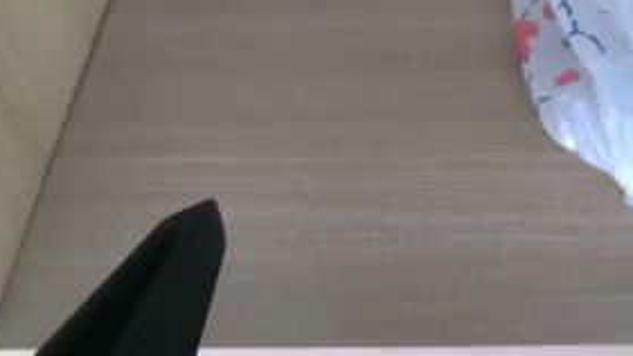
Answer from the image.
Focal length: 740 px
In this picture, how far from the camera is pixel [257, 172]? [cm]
roughly 47 centimeters

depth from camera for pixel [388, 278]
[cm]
roughly 41 centimeters

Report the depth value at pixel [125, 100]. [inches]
roughly 20 inches

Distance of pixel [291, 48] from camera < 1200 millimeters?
yes

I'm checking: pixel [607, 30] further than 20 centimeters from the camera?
yes

